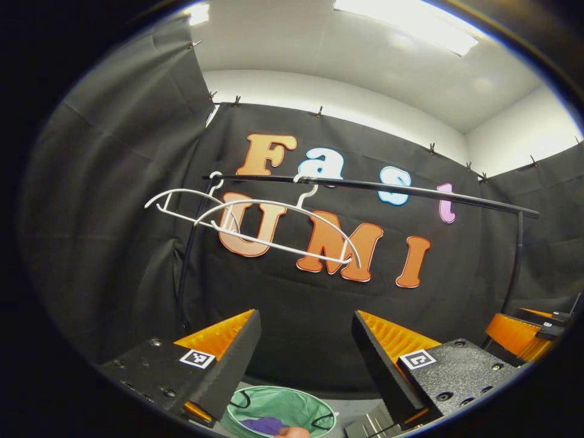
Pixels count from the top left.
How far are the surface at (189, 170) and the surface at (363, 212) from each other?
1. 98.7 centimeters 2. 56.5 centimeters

1.

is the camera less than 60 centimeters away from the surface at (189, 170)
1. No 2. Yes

1.

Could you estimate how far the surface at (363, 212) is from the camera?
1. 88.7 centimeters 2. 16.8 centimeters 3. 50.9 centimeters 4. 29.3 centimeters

1.

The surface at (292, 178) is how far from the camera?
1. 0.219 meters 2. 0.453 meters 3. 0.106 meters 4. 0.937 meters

2.

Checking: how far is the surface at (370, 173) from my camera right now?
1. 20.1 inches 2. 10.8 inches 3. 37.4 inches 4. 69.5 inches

3.

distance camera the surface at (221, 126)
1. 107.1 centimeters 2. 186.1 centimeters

1.

